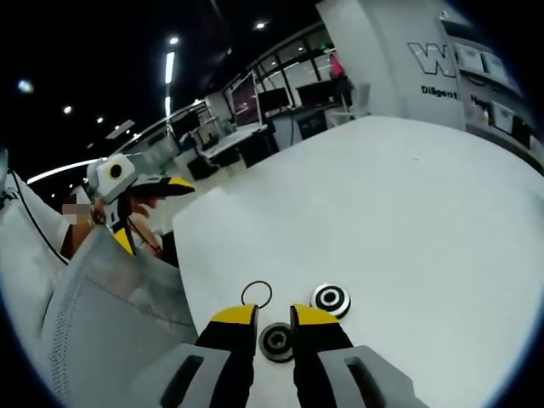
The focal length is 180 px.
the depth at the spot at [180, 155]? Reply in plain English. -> I'd estimate 3116 mm.
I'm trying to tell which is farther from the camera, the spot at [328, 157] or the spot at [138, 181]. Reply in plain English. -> The spot at [328, 157] is more distant.
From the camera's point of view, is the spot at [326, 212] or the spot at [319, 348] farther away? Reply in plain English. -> The spot at [326, 212].
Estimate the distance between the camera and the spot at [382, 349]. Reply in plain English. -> About 115 mm from the camera.
